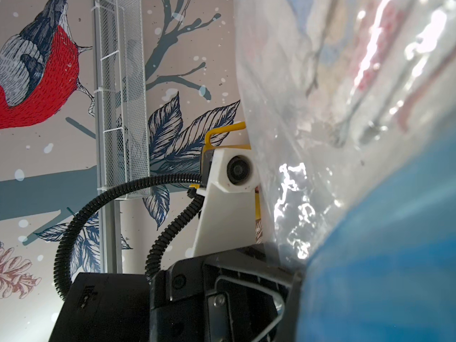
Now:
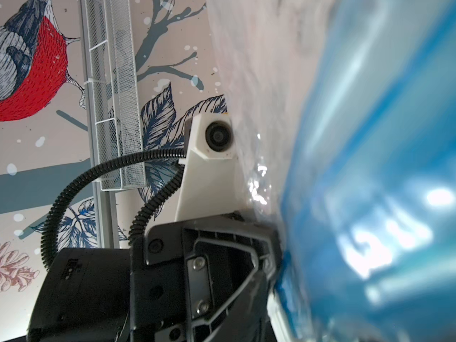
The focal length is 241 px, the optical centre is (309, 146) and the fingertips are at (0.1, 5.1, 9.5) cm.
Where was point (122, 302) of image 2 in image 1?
[133, 331]
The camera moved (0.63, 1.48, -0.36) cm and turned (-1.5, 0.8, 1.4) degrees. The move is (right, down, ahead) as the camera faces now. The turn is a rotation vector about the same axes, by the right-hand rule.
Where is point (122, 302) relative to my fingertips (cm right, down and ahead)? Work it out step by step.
Match in image 1: (133, 331)
Lens distortion: small
Without the rotation = (133, 331) rotated by (1.5, -0.8, -1.4) degrees = (136, 327)
Disparity in y = 327 − 302 = 25 px
Pixels from centre = 327 − 146 = 181 px
Depth = (focal length × move down − pixels from centre × move ahead) ÷ disparity = (241 × 1.48 − 181 × (-0.36)) ÷ 25 = (356.68 − (-65.16)) ÷ 25 = 421.84 ÷ 25 = 16.9 cm
Right of the camera ≈ -13.2 cm
Down from the camera ≈ 10.2 cm
Offset = (right, down, depth) − fingertips = (-13.2, 10.2, 16.9) − (0.1, 5.1, 9.5) = (-13.3, 5.1, 7.4) cm
Is that point where the fingertips would close? no
